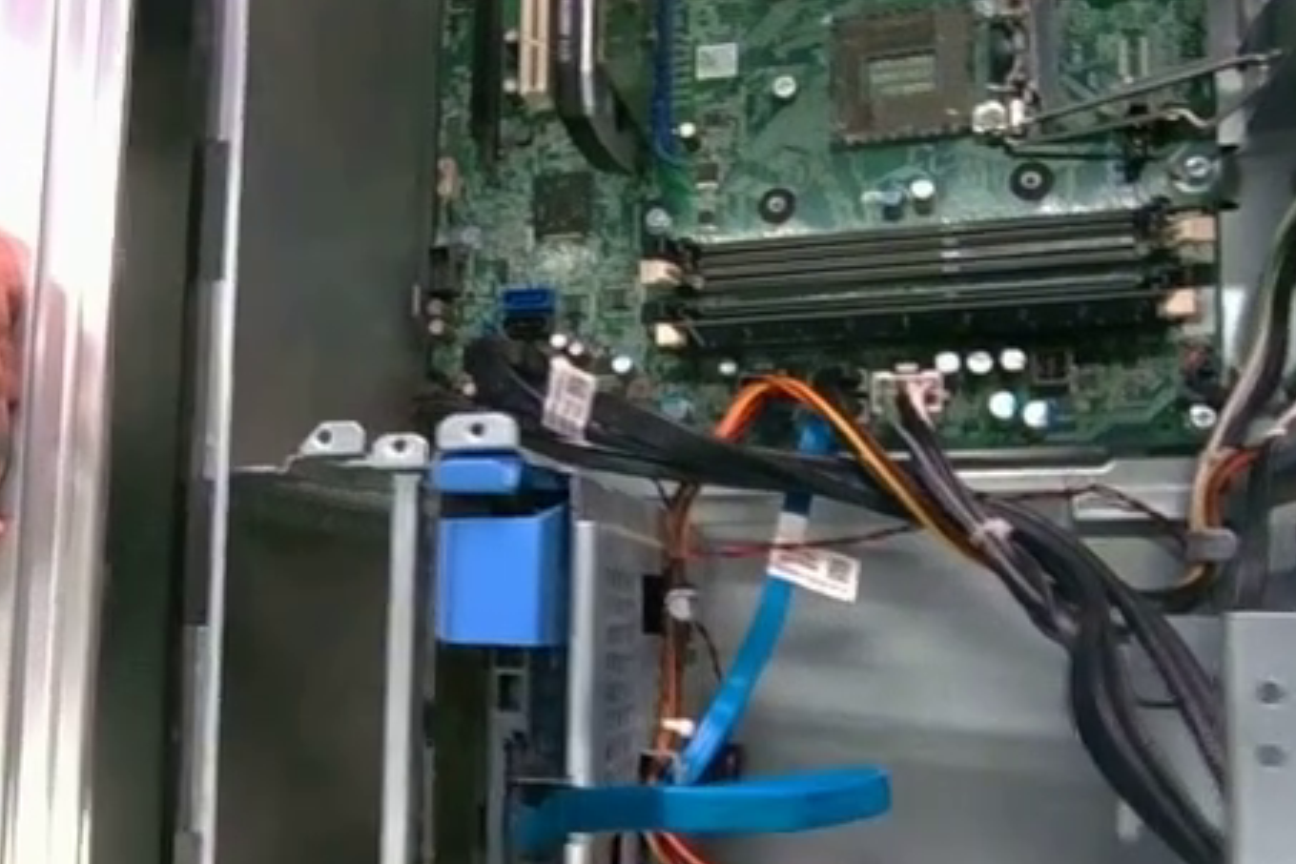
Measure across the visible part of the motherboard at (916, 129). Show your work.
Actual size ≈ 25.1 cm
Endpoints: (442, 101), (1216, 147)
Apparent size = sqrt((1216 - 442)^2 + (147 - 101)^2) = 775 px
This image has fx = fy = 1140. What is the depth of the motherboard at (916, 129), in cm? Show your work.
Distance from the camera = focal length * actual size / apparent size = 1140 * 25.1 / 775 = 36.9 cm
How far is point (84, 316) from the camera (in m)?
0.489
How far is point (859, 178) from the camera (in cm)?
36.2
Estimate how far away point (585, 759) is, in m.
0.242
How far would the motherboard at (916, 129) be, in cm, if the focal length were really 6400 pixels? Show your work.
Distance from the camera = focal length * actual size / apparent size = 6400 * 25.1 / 775 = 207.3 cm
